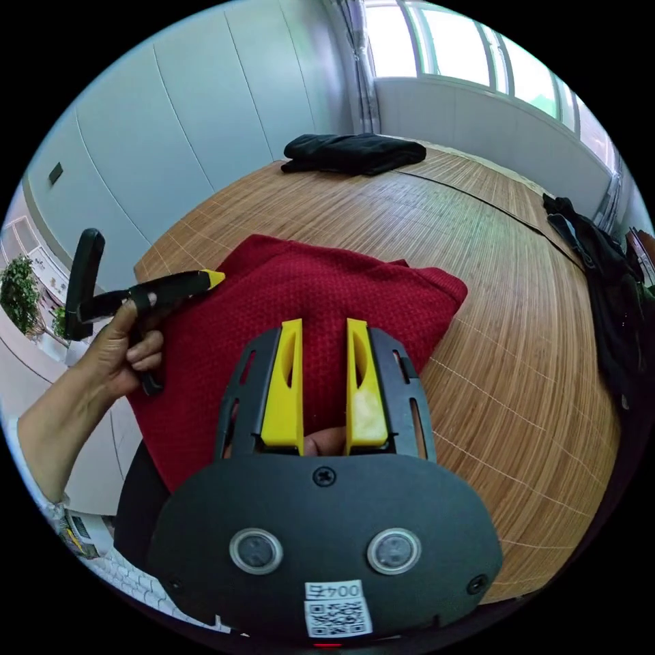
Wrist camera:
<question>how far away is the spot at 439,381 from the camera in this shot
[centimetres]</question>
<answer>~20.0 centimetres</answer>
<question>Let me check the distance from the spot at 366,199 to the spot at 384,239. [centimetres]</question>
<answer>~18.6 centimetres</answer>
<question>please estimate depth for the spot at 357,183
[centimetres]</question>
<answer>~47.5 centimetres</answer>
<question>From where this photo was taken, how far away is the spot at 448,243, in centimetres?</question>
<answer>~29.7 centimetres</answer>
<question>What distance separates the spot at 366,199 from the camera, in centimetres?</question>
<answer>~41.4 centimetres</answer>
